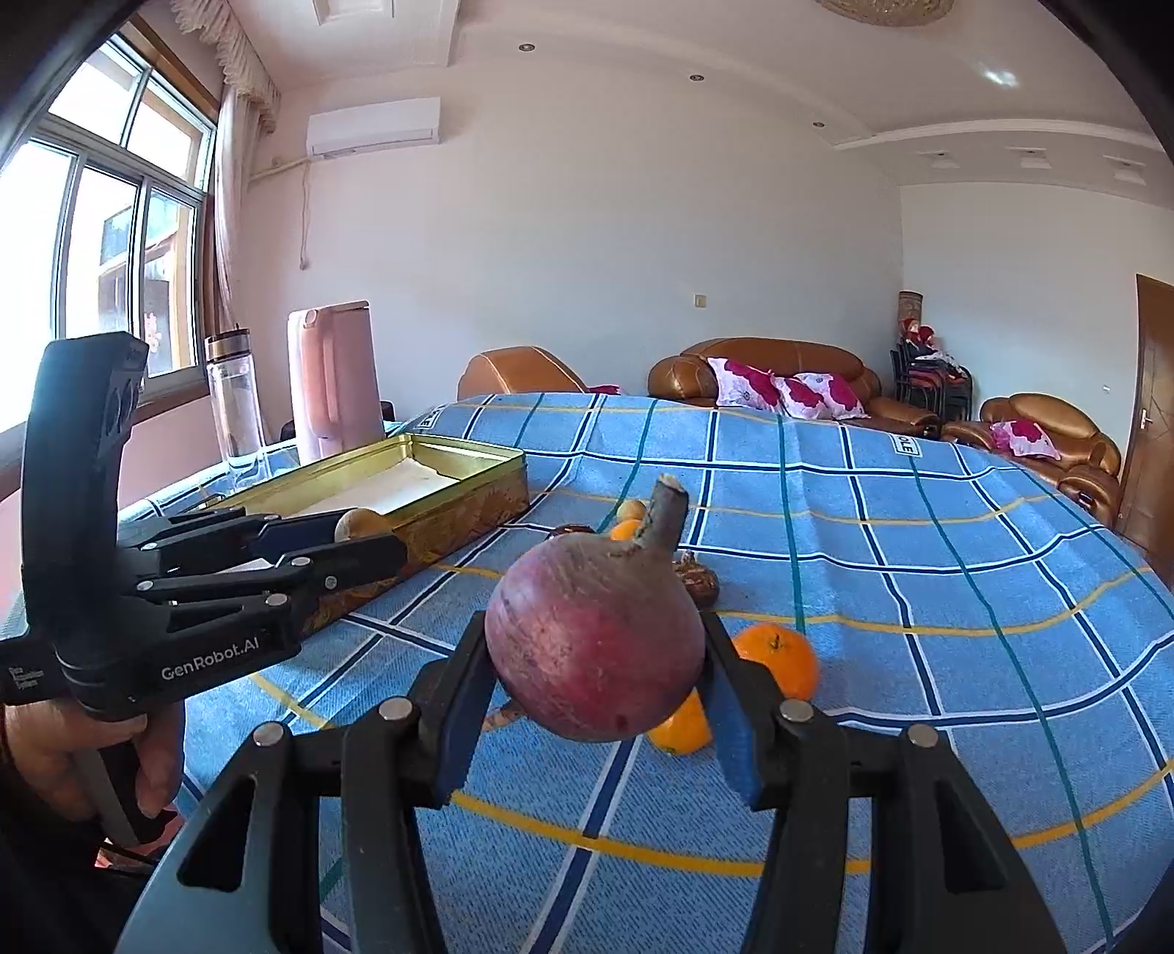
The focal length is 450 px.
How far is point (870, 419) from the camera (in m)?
2.628
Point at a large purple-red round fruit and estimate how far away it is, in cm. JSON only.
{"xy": [593, 627], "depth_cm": 8.5}
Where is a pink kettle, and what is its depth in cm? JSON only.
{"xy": [332, 352], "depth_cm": 47.7}
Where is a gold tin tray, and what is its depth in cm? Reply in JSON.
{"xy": [486, 494], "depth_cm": 36.3}
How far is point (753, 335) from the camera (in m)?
3.005
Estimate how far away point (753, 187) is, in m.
2.588
